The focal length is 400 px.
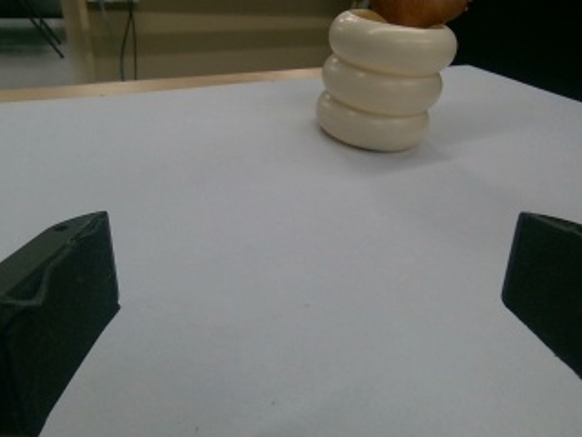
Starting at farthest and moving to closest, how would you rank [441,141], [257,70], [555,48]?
[257,70] > [555,48] > [441,141]

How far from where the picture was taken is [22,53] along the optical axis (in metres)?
2.619

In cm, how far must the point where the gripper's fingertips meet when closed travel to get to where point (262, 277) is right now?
9.8

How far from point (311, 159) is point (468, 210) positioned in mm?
123

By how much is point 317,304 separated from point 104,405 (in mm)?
103

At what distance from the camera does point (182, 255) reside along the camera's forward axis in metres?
0.212

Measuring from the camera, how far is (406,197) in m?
0.296

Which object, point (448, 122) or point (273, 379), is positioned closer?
point (273, 379)

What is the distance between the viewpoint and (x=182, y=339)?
0.170 metres

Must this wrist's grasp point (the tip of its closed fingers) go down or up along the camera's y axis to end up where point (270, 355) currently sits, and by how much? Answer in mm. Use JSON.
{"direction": "down", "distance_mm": 52}

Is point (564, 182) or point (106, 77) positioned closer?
point (564, 182)

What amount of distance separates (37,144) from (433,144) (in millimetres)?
343

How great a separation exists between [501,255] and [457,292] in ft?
0.181

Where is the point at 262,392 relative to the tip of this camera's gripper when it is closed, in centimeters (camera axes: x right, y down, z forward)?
(-1.4, 6.1, 4.2)

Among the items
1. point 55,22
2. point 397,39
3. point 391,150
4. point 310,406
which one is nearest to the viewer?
point 310,406

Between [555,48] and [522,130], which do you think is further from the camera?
[555,48]

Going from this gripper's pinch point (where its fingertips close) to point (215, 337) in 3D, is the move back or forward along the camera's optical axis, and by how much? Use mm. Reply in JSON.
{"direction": "forward", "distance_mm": 59}

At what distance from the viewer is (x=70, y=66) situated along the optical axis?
8.152ft

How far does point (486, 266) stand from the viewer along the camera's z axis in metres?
0.242

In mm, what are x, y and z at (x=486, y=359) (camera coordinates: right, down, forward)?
(89, 65, 185)

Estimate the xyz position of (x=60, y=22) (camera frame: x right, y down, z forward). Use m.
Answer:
(-1.750, -1.488, 2.880)

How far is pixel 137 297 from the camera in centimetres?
18.4

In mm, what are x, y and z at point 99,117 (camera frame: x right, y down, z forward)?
(-170, -90, 339)

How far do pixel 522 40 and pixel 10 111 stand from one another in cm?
83.6

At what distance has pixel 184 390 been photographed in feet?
0.496

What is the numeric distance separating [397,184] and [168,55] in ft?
4.599

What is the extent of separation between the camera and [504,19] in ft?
2.574
